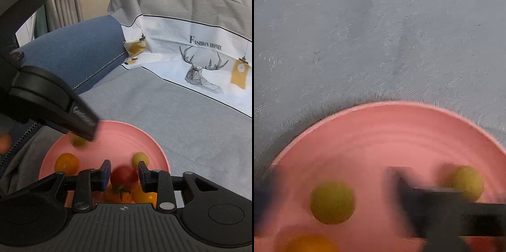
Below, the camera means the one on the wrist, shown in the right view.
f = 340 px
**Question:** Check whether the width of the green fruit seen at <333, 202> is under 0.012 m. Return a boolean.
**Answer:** False

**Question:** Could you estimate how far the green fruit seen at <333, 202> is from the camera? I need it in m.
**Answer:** 0.194 m.

